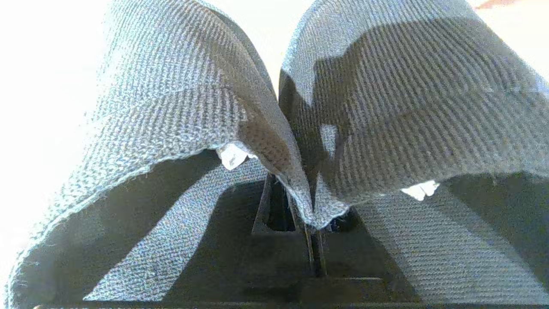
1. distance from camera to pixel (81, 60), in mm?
Close to 407 millimetres.
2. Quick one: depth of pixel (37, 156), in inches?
Close to 17.0 inches.
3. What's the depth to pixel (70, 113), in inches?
The camera is 16.5 inches from pixel (70, 113).
